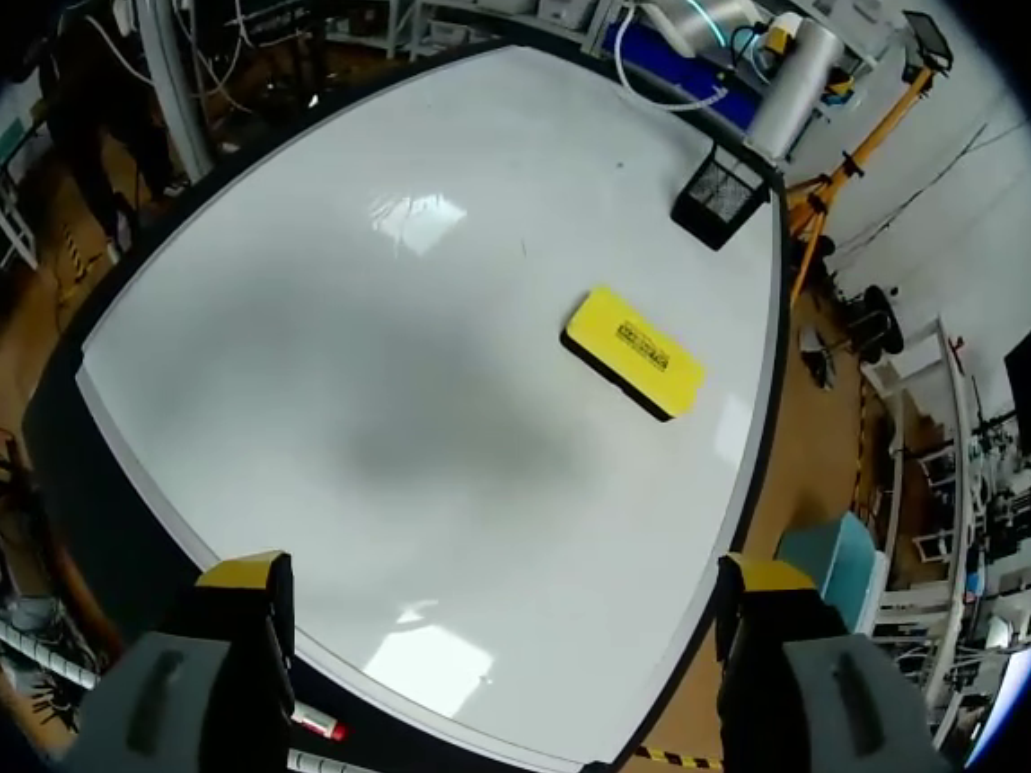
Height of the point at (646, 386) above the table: 1.0 in
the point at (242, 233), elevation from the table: 0.0 in
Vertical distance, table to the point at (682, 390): 1.0 in
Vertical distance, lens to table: 9.3 in
